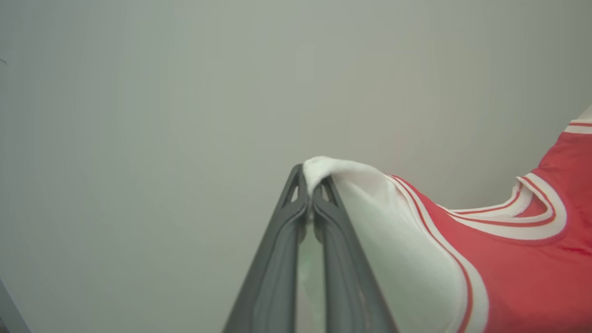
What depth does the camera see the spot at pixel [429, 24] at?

41.1 centimeters.

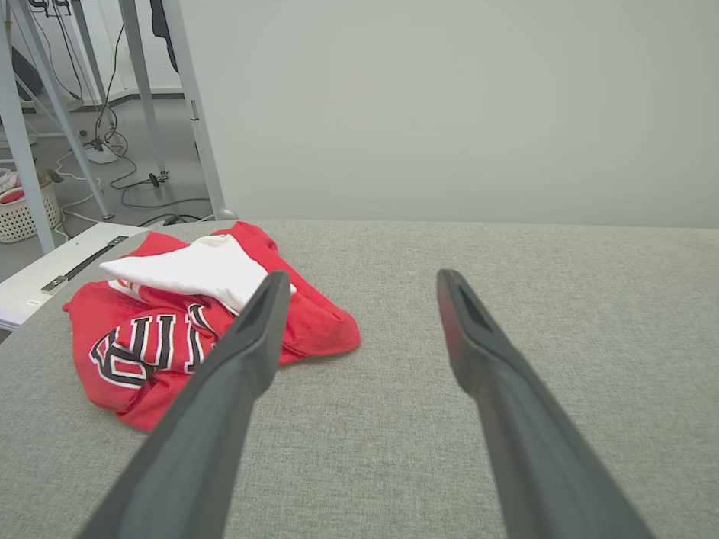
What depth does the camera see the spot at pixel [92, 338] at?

24.9 centimeters.

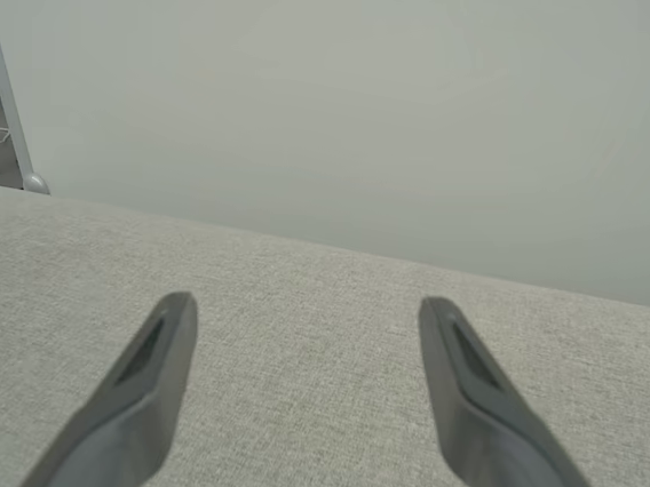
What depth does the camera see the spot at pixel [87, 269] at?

32.6 centimeters.

